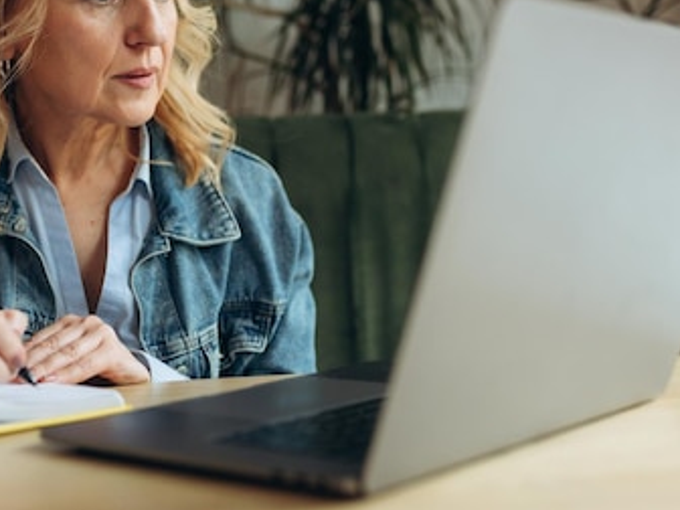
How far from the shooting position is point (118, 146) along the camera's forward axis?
1825 mm

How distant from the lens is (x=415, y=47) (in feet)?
9.11

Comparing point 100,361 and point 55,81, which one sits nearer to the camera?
point 100,361

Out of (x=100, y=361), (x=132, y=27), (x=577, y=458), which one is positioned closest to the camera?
(x=577, y=458)

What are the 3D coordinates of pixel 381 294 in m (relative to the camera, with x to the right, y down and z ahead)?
(0.07, 0.06, 2.39)

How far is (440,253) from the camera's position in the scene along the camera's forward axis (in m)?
0.71

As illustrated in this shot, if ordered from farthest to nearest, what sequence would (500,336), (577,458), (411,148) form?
1. (411,148)
2. (577,458)
3. (500,336)

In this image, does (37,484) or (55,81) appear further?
(55,81)

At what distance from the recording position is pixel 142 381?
4.69 feet

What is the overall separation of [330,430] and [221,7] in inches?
80.9

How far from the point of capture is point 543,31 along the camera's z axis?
710 millimetres

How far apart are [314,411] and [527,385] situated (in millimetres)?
184

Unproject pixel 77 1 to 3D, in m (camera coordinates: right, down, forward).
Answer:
(-0.32, -0.31, 1.72)

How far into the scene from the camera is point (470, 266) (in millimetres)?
734

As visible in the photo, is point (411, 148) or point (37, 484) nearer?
point (37, 484)

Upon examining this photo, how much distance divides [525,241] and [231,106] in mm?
2343

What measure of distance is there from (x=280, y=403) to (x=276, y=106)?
6.90 feet

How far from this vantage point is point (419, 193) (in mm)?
2418

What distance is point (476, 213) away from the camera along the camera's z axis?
722 millimetres

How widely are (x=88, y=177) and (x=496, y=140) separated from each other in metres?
1.15

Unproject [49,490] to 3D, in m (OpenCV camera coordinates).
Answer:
(-0.17, 0.14, 0.87)

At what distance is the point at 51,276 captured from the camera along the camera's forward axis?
5.58 feet

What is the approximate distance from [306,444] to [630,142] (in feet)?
0.88
